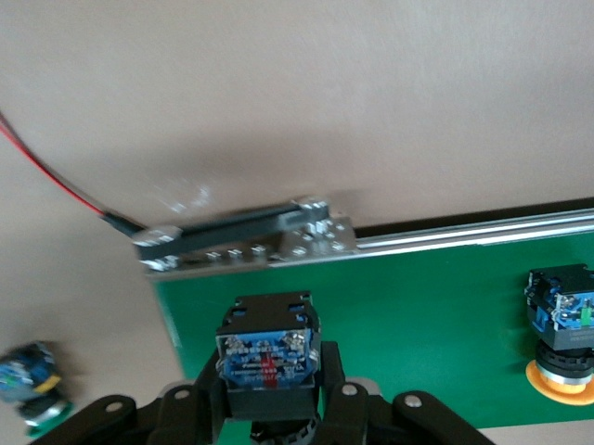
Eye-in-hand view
Check which of point 339,375 and point 566,94 is farther from the camera. Point 566,94.
Which one is deeper in the image, point 472,186 or point 140,392? Point 140,392.
please estimate depth for point 194,85 Around 248 millimeters.
